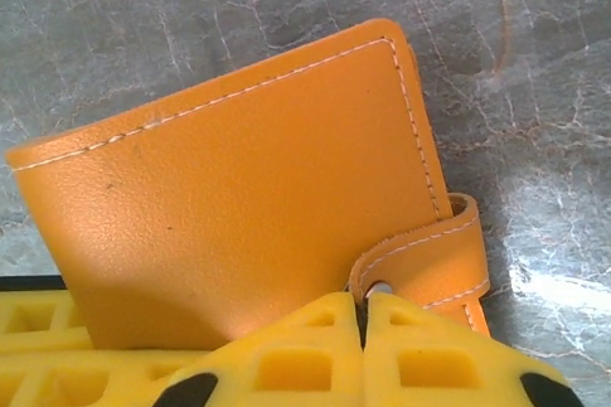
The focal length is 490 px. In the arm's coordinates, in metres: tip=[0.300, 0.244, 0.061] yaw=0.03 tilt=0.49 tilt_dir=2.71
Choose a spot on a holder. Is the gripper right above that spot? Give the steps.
Holder: at (236, 187)
Where the gripper would land: (383, 298)
Offset right in the picture: about -0.024 m
Offset up in the picture: about 0.025 m
Picture right, in the arm's axes = (cos(yaw), sin(yaw)) = (cos(0.03), sin(0.03)) = (1.000, 0.030)
Picture up, in the arm's axes = (-sin(yaw), cos(yaw)) = (-0.030, 1.000)
Move = offset right * picture right + offset up * picture up = -0.024 * (1.000, 0.030) + 0.025 * (-0.030, 1.000) = (-0.025, 0.024) m
Goal = tip + move = (0.300, 0.244) + (-0.025, 0.024) = (0.275, 0.268) m
Distance to move = sqrt((-0.025)^2 + 0.024^2) = 0.035 m
Lined up (within 0.02 m)? 0.035 >= 0.02, so no
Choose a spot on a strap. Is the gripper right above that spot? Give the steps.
Strap: at (431, 256)
Where the gripper would land: (383, 298)
Offset right in the picture: about 0.007 m
Offset up in the picture: about 0.008 m
Picture right, in the arm's axes = (cos(yaw), sin(yaw)) = (cos(0.03), sin(0.03)) = (1.000, 0.030)
Picture up, in the arm's axes = (-sin(yaw), cos(yaw)) = (-0.030, 1.000)
Move = offset right * picture right + offset up * picture up = 0.007 * (1.000, 0.030) + 0.008 * (-0.030, 1.000) = (0.007, 0.008) m
Goal = tip + move = (0.300, 0.244) + (0.007, 0.008) = (0.307, 0.252) m
Distance to move = sqrt(0.007^2 + 0.008^2) = 0.011 m
Lined up (within 0.02 m)? 0.011 < 0.02, so yes
